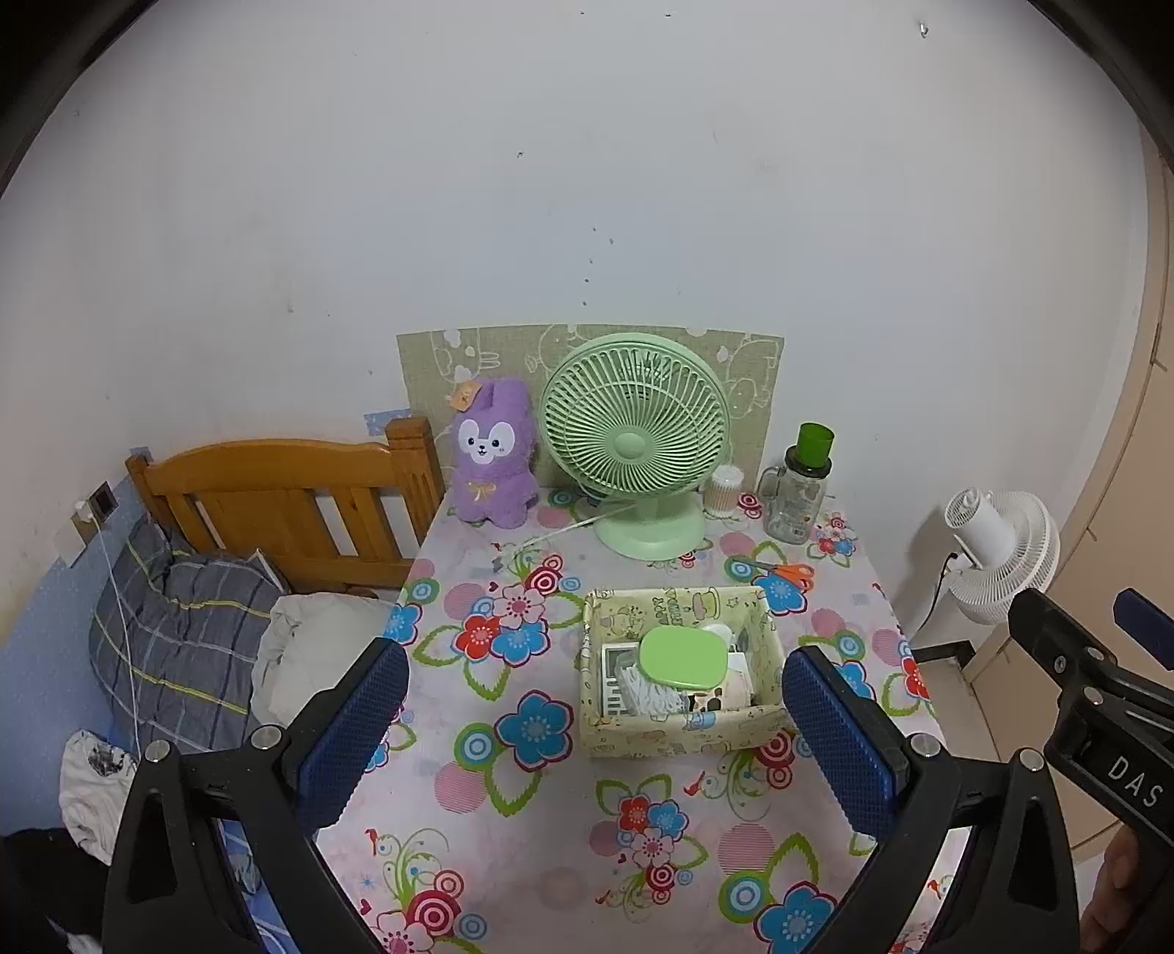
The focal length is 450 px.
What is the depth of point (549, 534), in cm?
69.2
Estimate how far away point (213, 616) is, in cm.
69.4
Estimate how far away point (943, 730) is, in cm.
100.1
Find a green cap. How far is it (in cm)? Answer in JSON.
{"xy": [813, 445], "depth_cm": 56.7}
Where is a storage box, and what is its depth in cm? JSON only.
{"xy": [613, 614], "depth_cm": 48.6}
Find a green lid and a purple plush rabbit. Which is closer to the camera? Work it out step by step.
Green lid: at (682, 657), depth ~ 43.8 cm
Purple plush rabbit: at (495, 485), depth ~ 66.0 cm
Compare the depths: 43.8 < 66.0
Closer: green lid
